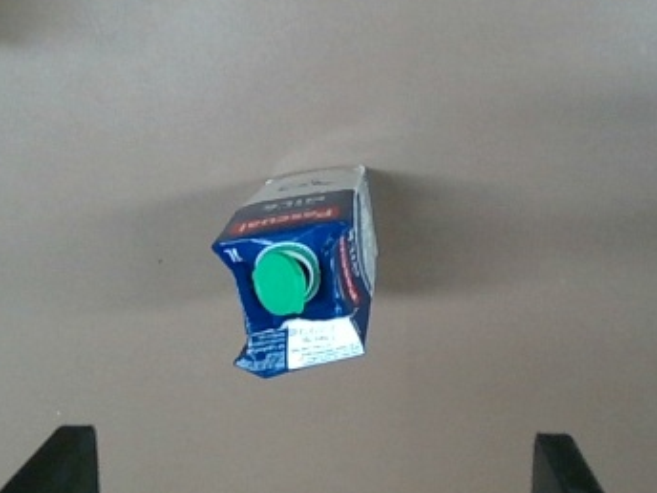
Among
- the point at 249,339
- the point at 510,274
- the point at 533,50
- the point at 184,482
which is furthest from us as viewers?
the point at 184,482

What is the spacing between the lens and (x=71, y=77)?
550 mm

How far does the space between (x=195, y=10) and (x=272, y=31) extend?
0.057 m

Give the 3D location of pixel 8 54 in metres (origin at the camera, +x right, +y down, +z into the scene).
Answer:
(-0.237, -0.143, 0.549)

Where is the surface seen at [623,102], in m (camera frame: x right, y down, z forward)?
(0.216, -0.105, 0.526)

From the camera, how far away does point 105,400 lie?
2.013ft

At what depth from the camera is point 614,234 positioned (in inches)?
21.68

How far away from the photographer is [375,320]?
581 mm

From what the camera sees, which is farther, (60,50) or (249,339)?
(60,50)

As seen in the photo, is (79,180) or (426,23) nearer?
(426,23)

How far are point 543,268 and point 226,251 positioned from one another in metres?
0.283

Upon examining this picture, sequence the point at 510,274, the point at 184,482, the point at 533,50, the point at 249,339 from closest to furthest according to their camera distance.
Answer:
the point at 249,339 < the point at 533,50 < the point at 510,274 < the point at 184,482

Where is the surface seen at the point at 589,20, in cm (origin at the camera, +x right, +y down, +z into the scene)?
(18.8, -16.3, 51.3)

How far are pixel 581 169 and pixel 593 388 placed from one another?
17.6 centimetres

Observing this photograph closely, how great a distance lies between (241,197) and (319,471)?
0.233 metres

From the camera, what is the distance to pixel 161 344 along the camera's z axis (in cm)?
59.8

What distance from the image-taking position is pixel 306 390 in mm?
600

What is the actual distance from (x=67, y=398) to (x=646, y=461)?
1.538 feet

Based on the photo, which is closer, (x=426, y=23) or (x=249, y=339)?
(x=249, y=339)

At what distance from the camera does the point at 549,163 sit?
54.1cm

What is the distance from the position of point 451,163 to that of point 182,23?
222 mm

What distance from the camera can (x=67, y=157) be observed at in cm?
56.5

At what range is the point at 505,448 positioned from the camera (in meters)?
0.600
